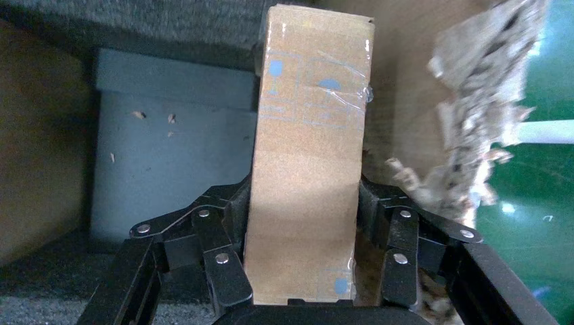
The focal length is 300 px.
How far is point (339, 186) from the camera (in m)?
0.142
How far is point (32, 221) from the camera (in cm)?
29.1
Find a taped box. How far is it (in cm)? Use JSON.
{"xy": [300, 240], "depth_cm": 14.0}
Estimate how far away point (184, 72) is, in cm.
32.4
